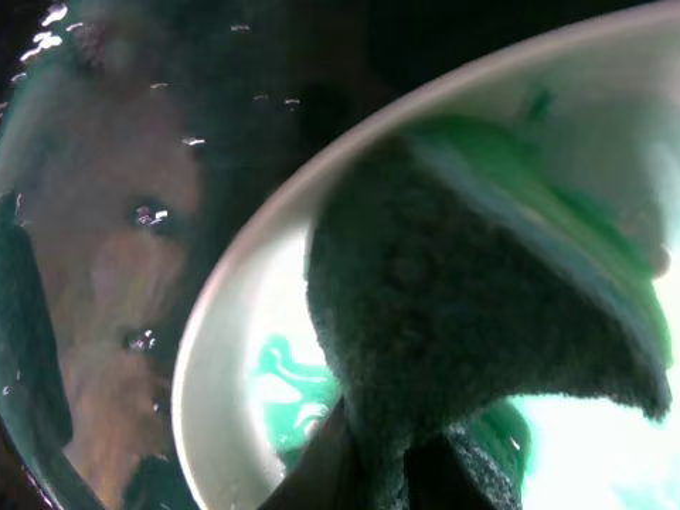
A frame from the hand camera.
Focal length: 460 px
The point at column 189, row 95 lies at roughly 0.08 metres from the camera.
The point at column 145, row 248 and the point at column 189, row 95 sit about 0.04 metres from each other.
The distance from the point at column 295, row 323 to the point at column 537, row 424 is 0.07 metres.
